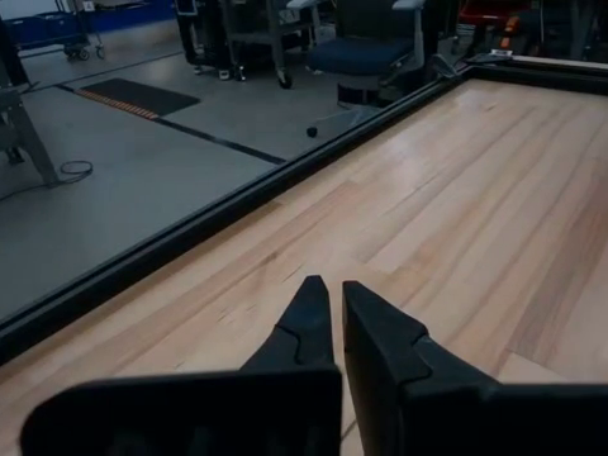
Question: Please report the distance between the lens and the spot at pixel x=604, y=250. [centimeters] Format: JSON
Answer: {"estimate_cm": 31.4}

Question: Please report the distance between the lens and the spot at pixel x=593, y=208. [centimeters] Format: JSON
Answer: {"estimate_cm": 36.2}

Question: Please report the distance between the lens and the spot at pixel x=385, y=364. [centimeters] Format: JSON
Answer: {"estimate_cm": 6.9}

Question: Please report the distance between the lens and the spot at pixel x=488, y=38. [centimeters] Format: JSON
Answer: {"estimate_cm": 247.1}

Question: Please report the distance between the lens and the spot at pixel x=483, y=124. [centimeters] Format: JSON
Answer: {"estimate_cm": 53.9}

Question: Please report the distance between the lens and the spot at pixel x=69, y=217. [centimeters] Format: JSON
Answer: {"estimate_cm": 208.5}

